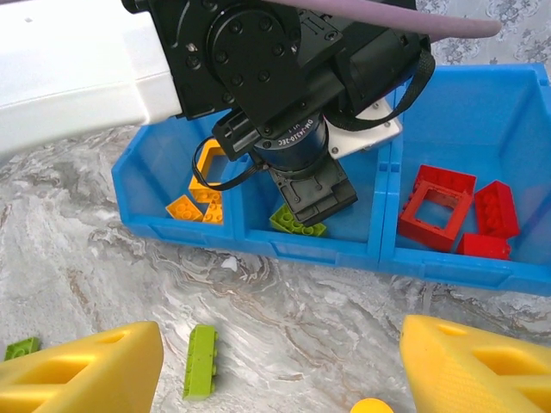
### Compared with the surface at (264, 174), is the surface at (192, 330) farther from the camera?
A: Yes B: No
B

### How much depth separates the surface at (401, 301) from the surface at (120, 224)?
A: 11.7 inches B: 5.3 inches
B

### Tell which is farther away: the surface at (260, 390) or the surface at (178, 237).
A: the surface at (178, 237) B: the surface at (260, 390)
A

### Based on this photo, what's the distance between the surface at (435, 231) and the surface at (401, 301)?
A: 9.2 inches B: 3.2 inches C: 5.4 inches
B

